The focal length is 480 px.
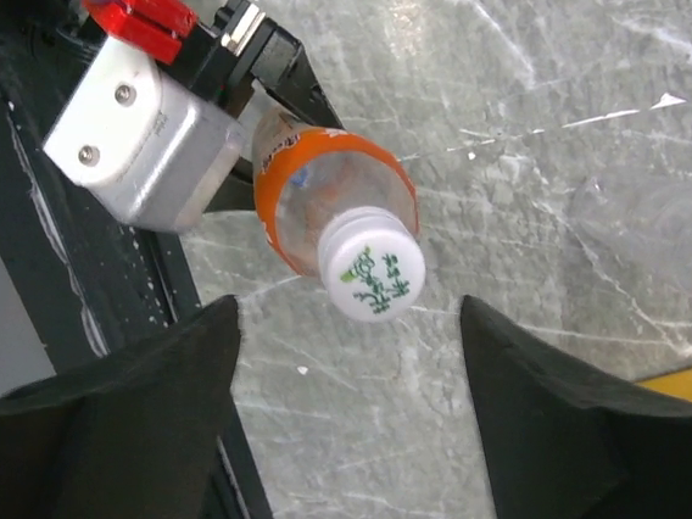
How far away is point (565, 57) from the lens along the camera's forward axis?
1.180ft

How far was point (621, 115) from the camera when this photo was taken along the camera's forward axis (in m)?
0.372

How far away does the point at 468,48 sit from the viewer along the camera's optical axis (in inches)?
14.15

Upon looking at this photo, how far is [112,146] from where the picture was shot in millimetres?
134

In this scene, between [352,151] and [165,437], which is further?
[352,151]

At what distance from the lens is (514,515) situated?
9.5 centimetres

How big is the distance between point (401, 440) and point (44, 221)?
0.378 meters

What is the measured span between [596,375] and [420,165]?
12.64 inches

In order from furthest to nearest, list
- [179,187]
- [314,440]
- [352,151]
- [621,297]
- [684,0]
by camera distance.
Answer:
[314,440], [621,297], [684,0], [352,151], [179,187]

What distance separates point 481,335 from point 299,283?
31.4cm

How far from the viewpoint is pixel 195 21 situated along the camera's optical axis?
0.123 meters

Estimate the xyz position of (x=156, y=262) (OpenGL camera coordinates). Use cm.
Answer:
(-16.7, -0.3, -42.9)

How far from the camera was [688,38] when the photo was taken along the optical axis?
35.3 cm

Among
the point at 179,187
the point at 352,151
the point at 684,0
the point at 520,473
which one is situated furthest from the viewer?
the point at 684,0

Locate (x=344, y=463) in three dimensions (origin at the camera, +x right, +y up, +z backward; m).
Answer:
(-0.002, -0.204, -0.483)

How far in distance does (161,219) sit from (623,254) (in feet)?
1.311

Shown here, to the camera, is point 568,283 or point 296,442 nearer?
point 568,283

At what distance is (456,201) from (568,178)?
0.095 meters

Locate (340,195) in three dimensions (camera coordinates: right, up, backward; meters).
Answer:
(-0.002, 0.021, -0.159)

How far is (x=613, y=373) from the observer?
0.445 m

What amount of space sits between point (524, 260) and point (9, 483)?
1.325ft

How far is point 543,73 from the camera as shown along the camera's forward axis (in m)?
0.364

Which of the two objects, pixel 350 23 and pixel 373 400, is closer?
pixel 350 23
